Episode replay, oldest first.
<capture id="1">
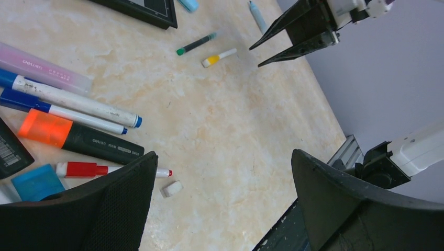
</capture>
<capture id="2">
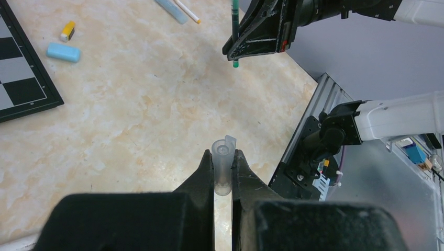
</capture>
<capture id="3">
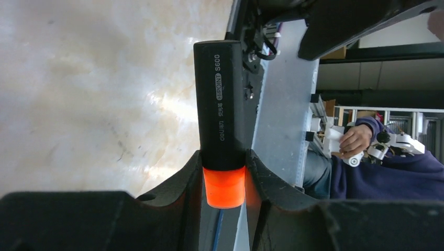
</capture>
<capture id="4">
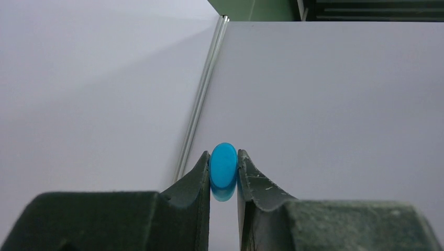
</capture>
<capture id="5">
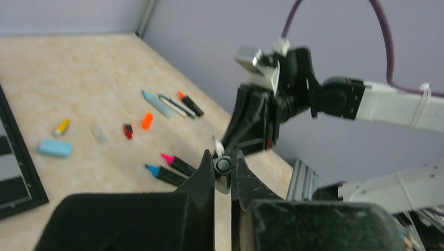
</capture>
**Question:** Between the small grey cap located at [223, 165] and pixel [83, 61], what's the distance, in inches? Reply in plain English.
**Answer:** It comes to 22.2 inches.

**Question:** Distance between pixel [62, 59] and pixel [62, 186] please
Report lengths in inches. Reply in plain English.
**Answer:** Best guess: 12.8 inches.

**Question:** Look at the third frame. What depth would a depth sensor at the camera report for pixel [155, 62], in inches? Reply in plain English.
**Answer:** Roughly 7.1 inches from the viewpoint.

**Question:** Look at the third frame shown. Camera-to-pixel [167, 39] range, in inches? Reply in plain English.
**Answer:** Somewhere near 7.5 inches.

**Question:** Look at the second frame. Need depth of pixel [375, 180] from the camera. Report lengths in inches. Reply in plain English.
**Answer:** Somewhere near 23.9 inches.

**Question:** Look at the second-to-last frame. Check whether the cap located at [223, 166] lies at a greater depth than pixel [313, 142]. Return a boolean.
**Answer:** False

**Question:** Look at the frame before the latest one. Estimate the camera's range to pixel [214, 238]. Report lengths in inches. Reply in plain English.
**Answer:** I'd estimate 33.2 inches.

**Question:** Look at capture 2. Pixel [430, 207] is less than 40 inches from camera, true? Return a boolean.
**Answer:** True

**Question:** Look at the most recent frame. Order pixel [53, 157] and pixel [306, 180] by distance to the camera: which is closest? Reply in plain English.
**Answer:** I'd say pixel [53, 157].

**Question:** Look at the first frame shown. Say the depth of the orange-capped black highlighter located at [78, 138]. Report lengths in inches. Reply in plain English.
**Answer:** It's 8.1 inches away.

